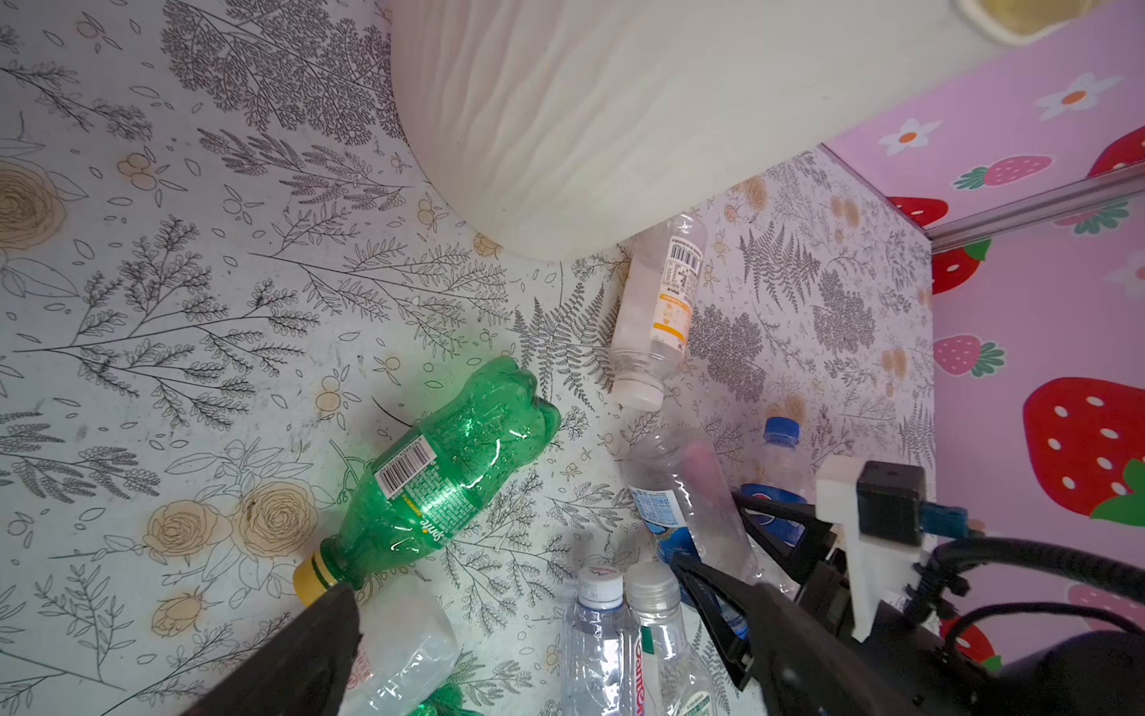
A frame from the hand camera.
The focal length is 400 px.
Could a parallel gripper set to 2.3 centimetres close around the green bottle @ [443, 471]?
No.
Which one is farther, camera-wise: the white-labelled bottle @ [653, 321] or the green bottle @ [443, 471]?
white-labelled bottle
